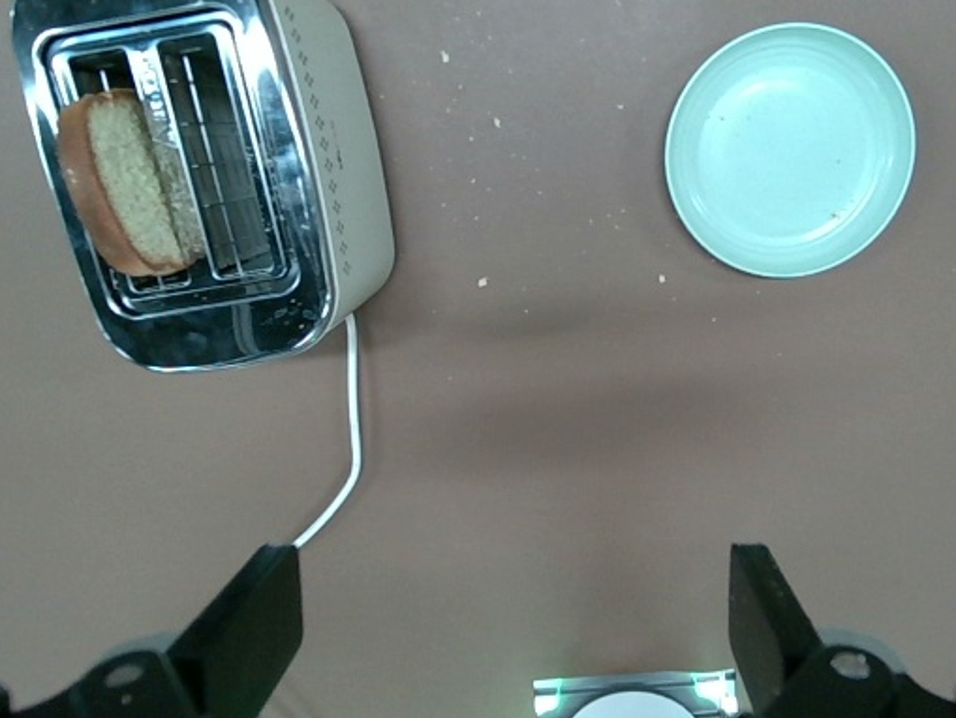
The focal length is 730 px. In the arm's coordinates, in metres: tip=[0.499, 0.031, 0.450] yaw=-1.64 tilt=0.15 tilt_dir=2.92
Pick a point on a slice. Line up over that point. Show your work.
Slice: pixel (126, 183)
Where the gripper would land: (562, 232)
Offset right in the image ~ -0.231 m
Offset up in the image ~ 0.066 m
Image right, in the arm's axes = (cos(yaw), sin(yaw)) = (cos(-1.64), sin(-1.64)) = (-0.069, -0.998)
Image up, in the arm's axes = (-sin(yaw), cos(yaw)) = (0.998, -0.069)
Move = offset right * image right + offset up * image up = -0.231 * (-0.069, -0.998) + 0.066 * (0.998, -0.069) = (0.082, 0.226) m
Goal = tip + move = (0.499, 0.031) + (0.082, 0.226) = (0.581, 0.257) m
Distance to move = sqrt(0.082**2 + 0.226**2) = 0.240 m
Lined up already (within 0.02 m)? 0.240 >= 0.02, so no
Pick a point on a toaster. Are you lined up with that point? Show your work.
Toaster: pixel (239, 61)
Where the gripper would land: (562, 232)
Offset right in the image ~ -0.174 m
Offset up in the image ~ 0.130 m
Image right, in the arm's axes = (cos(yaw), sin(yaw)) = (cos(-1.64), sin(-1.64)) = (-0.069, -0.998)
Image up, in the arm's axes = (-sin(yaw), cos(yaw)) = (0.998, -0.069)
Move = offset right * image right + offset up * image up = -0.174 * (-0.069, -0.998) + 0.130 * (0.998, -0.069) = (0.142, 0.165) m
Goal = tip + move = (0.499, 0.031) + (0.142, 0.165) = (0.641, 0.196) m
Distance to move = sqrt(0.142**2 + 0.165**2) = 0.218 m
Lined up (within 0.02 m)? 0.218 >= 0.02, so no
